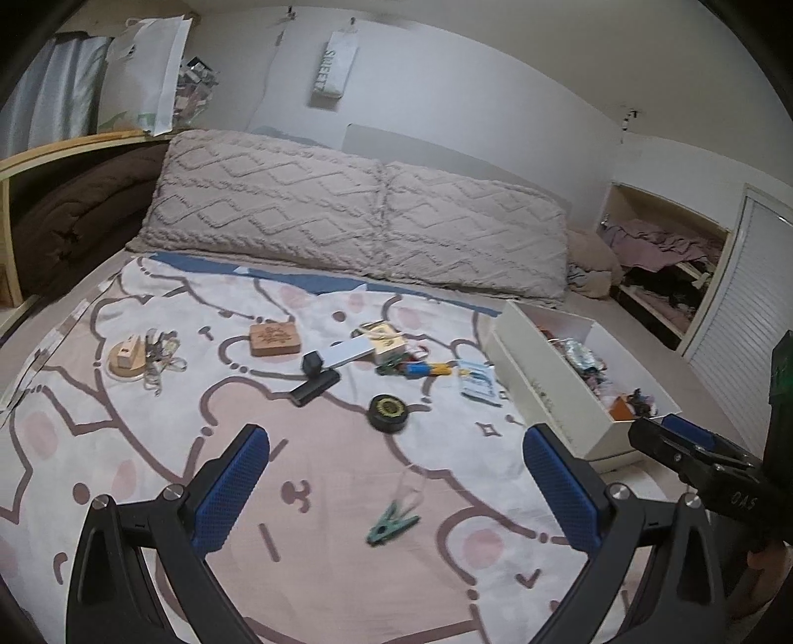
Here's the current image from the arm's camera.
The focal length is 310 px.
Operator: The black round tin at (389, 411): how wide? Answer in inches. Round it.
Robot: 2
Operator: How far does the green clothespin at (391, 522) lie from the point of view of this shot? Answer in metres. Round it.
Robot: 0.24
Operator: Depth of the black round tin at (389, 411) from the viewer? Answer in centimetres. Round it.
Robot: 35
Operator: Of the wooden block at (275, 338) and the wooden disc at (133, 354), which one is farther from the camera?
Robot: wooden block
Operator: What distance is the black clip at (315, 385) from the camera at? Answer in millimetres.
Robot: 379
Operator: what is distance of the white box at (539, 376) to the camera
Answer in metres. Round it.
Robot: 0.41
